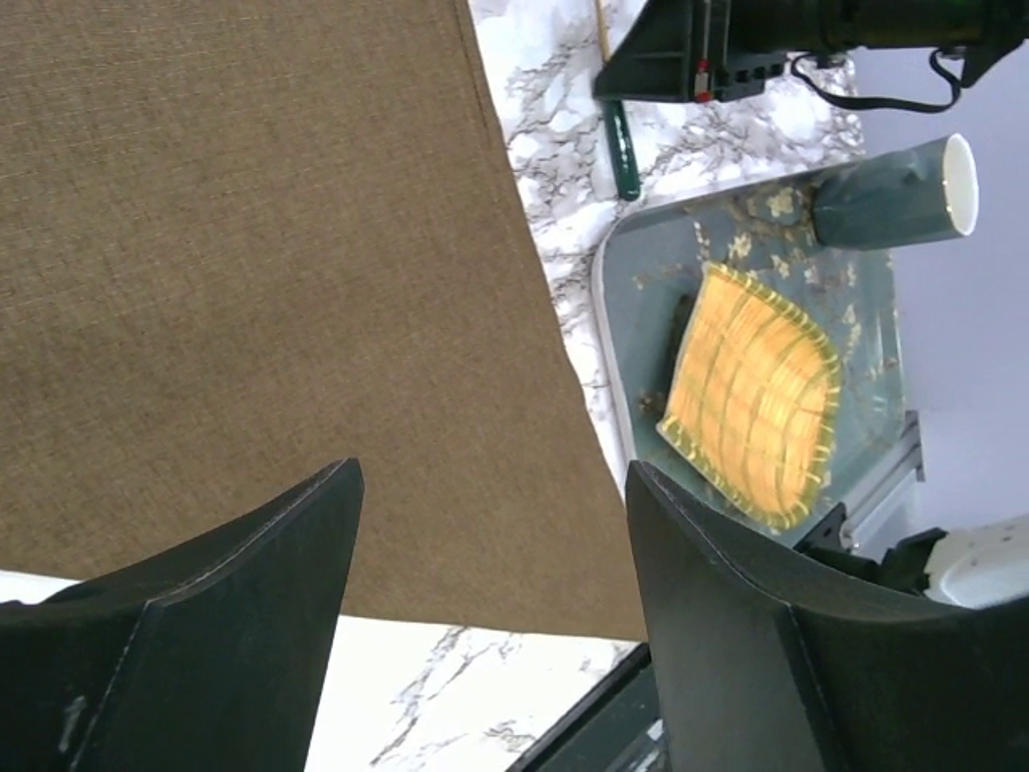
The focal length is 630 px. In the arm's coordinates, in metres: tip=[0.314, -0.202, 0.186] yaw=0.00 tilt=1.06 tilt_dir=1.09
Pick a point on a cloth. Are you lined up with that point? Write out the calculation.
Cloth: at (274, 274)
Spot straight below the gripper: (265, 439)
Offset right in the picture ≈ 0.003 m
Offset up in the picture ≈ 0.073 m
Picture right, in the arm's axes = (cos(yaw), sin(yaw)) = (cos(0.00), sin(0.00)) = (1.000, 0.000)
Picture up, in the arm's axes = (-sin(yaw), cos(yaw)) = (0.000, 1.000)
Move = offset right * picture right + offset up * picture up = 0.003 * (1.000, 0.000) + 0.073 * (0.000, 1.000) = (0.003, 0.073) m
Goal = tip + move = (0.314, -0.202) + (0.003, 0.073) = (0.317, -0.129) m
Length of the move = sqrt(0.003^2 + 0.073^2) = 0.073 m
Lined up (within 0.02 m)? 0.073 >= 0.02, so no
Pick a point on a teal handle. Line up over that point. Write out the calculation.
Teal handle: at (616, 124)
Spot straight below the gripper: (265, 439)
Offset right in the picture ≈ 0.218 m
Offset up in the picture ≈ 0.195 m
Picture right, in the arm's axes = (cos(yaw), sin(yaw)) = (cos(0.00), sin(0.00)) = (1.000, 0.000)
Picture up, in the arm's axes = (-sin(yaw), cos(yaw)) = (0.000, 1.000)
Move = offset right * picture right + offset up * picture up = 0.218 * (1.000, 0.000) + 0.195 * (0.000, 1.000) = (0.218, 0.195) m
Goal = tip + move = (0.314, -0.202) + (0.218, 0.195) = (0.532, -0.007) m
Length of the move = sqrt(0.218^2 + 0.195^2) = 0.292 m
Lined up before the move (within 0.02 m)? 0.292 >= 0.02, so no
